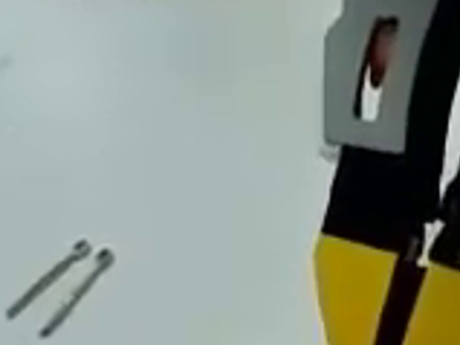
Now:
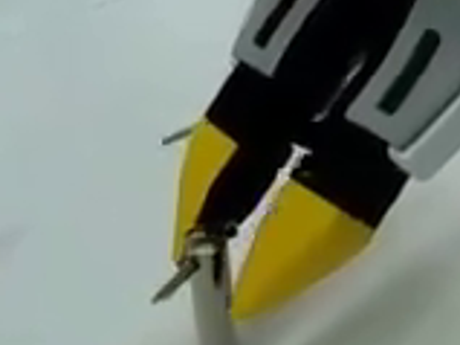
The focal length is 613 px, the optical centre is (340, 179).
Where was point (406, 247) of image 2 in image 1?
out of view
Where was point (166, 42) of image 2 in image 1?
out of view
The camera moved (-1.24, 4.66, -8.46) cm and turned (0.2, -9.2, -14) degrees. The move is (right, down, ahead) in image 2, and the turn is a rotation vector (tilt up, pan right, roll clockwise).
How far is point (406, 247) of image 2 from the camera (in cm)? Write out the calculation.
In image 1: out of view, so can't triangulate
Depth ≈ 28.2 cm
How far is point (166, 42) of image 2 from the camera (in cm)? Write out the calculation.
In image 1: out of view, so can't triangulate
Depth ≈ 45.0 cm
